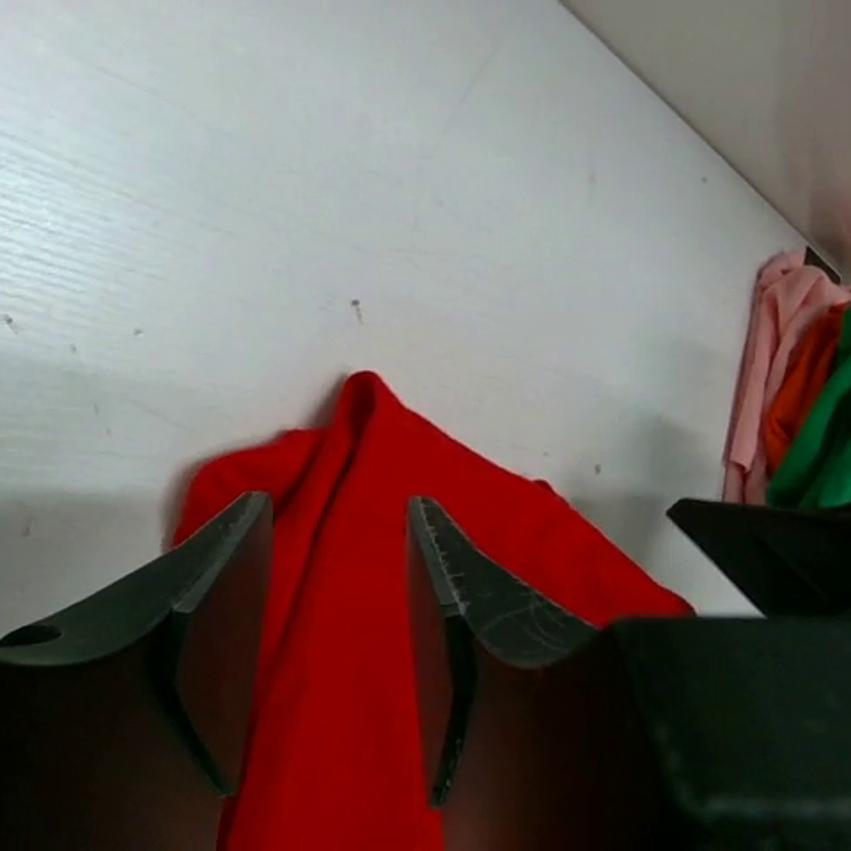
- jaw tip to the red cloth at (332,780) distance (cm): 17.9
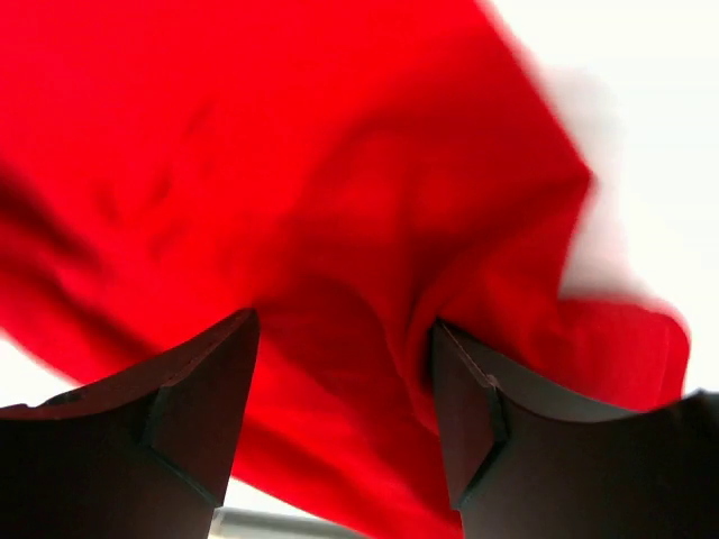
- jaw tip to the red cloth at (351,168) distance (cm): 5.3
